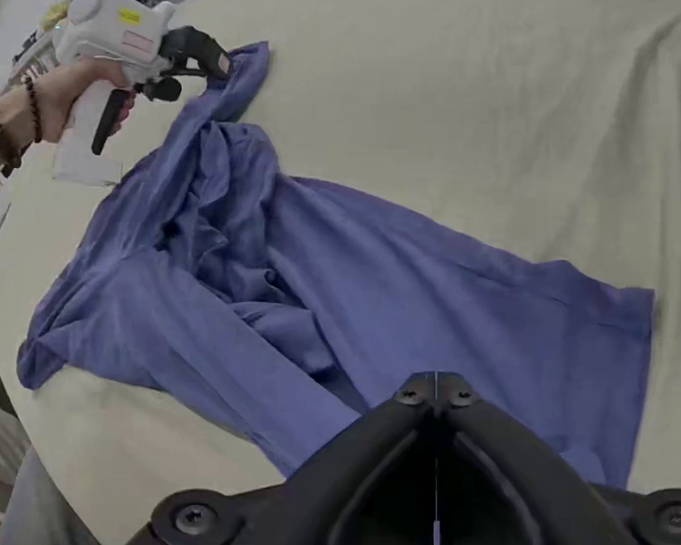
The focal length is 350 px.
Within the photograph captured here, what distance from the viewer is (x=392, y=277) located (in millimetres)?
225

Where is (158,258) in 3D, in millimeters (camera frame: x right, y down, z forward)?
(-166, -8, 297)

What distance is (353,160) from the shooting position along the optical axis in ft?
0.952

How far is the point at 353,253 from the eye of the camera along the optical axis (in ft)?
0.803

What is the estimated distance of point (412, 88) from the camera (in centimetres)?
31.7

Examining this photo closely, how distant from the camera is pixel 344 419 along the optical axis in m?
0.195

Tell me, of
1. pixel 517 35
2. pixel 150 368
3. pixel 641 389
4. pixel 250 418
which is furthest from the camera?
pixel 517 35

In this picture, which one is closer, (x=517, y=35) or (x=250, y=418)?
(x=250, y=418)

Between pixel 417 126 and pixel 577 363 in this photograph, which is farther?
pixel 417 126

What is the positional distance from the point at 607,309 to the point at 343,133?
267 millimetres

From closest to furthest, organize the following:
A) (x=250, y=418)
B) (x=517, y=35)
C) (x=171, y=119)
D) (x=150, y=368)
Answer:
(x=250, y=418) < (x=150, y=368) < (x=517, y=35) < (x=171, y=119)

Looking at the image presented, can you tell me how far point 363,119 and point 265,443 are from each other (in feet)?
0.926

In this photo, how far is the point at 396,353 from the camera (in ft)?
0.667

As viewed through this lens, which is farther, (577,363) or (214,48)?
(214,48)

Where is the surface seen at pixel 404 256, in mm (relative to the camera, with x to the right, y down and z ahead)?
(42, -11, 229)

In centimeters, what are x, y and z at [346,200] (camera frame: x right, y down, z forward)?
(0.4, -5.5, 26.7)

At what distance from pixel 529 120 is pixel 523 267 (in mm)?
150

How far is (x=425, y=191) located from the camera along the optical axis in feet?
0.822

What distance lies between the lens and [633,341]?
0.152 metres

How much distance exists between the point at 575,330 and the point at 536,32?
1.239 ft

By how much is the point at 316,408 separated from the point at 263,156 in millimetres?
236

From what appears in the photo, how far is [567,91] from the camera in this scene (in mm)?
253

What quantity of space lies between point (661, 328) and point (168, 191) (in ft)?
1.409
